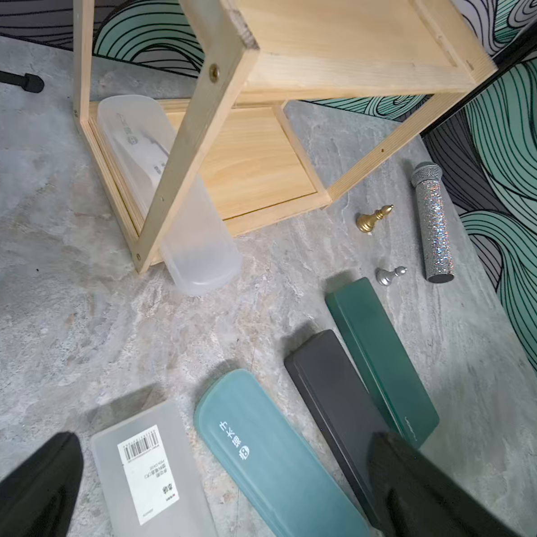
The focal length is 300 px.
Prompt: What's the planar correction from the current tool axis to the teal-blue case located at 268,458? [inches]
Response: To line the gripper up with the teal-blue case located at 268,458 in its own frame, it should move 1.6 in right and 7.2 in down.

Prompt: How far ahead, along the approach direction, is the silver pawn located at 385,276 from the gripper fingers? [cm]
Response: 34.9 cm more.

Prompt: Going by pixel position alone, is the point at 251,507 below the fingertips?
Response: Yep.

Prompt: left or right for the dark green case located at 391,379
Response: Looks like right.

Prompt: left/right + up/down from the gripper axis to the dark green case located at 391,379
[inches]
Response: It's 8.1 in right and 7.4 in down in the gripper's frame.

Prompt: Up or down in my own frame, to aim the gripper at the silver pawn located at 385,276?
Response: To aim directly at the silver pawn located at 385,276, the end effector must shift, in its own frame, down.

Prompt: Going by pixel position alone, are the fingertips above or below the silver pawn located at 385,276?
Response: The fingertips appear below the silver pawn located at 385,276 in the photo.

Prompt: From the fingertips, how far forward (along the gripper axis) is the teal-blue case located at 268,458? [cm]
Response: About 11.8 cm along the axis.

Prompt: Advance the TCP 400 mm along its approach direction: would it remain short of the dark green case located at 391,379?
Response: nope

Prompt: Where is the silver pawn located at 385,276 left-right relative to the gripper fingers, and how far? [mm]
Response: It comes to 245 mm right.

